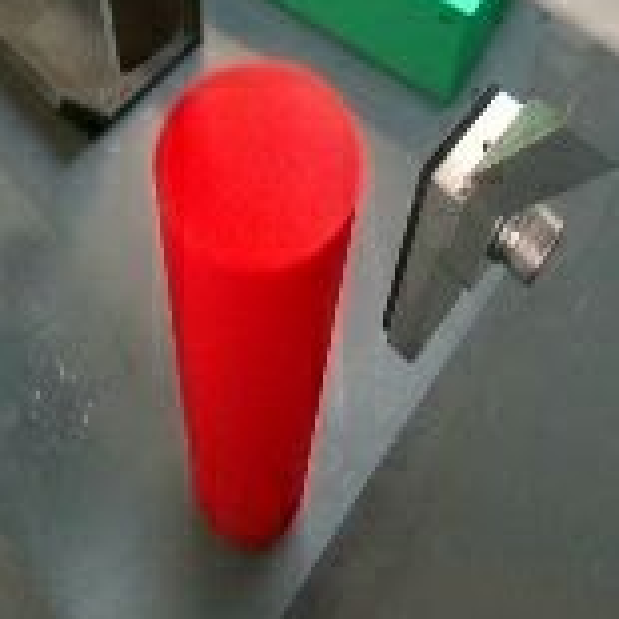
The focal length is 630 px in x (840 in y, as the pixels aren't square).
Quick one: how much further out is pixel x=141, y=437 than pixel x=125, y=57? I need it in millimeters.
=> 119 mm
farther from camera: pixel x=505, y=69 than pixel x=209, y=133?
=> yes
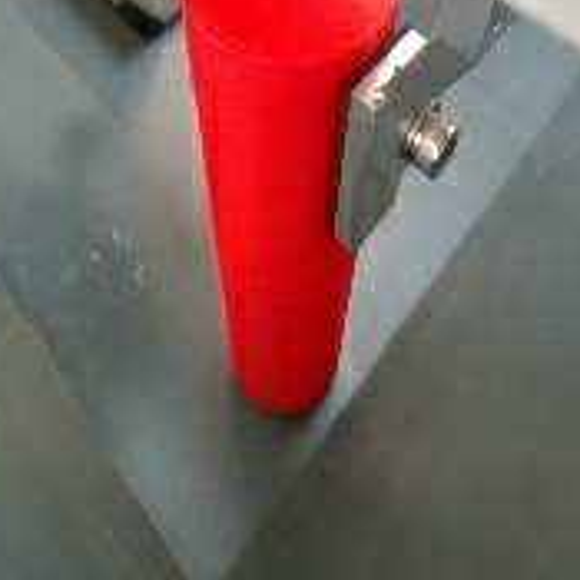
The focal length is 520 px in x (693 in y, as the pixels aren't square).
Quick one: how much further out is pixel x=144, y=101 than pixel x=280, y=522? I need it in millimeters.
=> 95 mm
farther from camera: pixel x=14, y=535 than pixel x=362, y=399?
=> no
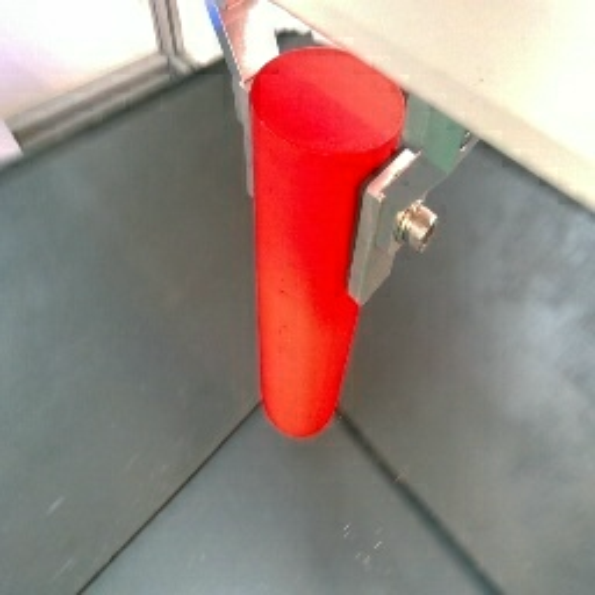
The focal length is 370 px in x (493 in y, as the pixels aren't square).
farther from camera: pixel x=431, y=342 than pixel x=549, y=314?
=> yes
